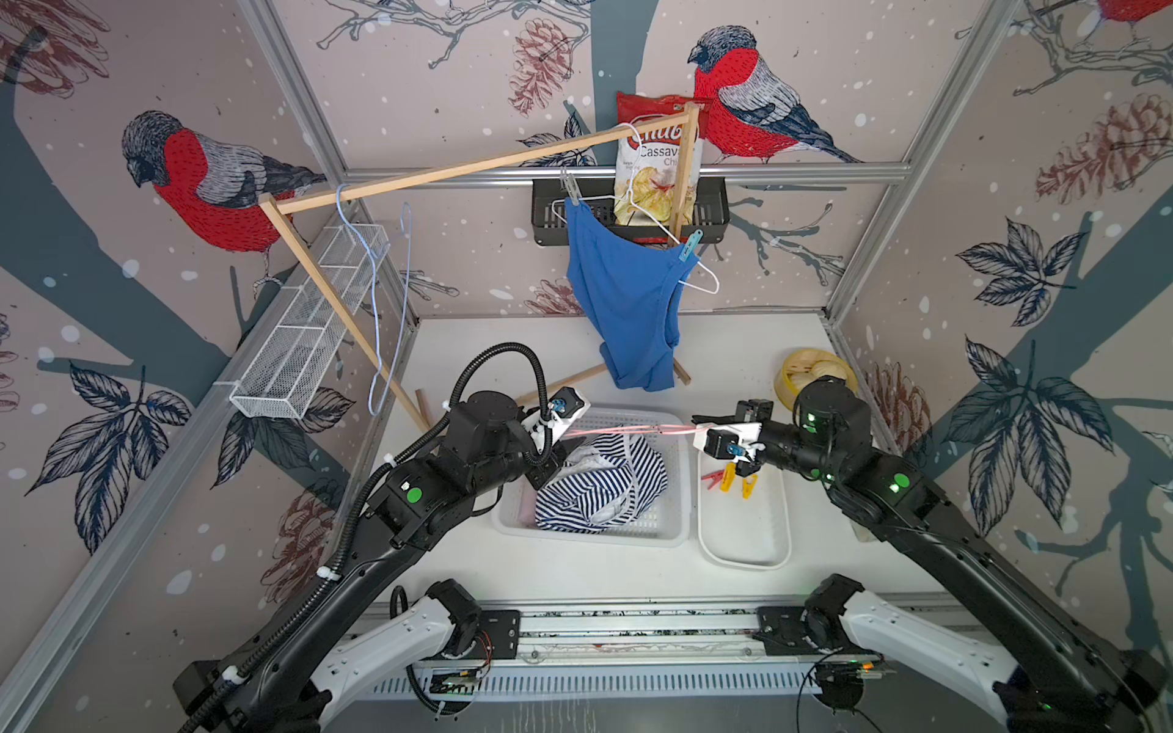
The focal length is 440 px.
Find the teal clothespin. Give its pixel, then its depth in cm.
(691, 243), 70.8 cm
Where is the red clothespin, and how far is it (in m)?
(715, 477), 0.918 m
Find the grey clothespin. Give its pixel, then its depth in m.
(575, 195), 0.817 m
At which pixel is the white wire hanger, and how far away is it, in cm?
(554, 201), 87.8 cm
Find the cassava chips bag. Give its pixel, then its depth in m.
(648, 168), 0.871 m
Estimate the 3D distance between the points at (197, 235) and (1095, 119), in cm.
126.4
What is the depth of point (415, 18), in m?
0.759
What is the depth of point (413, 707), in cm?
69.1
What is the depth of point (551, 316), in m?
1.263
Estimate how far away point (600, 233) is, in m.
0.830
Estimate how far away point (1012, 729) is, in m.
0.442
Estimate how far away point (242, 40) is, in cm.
70.9
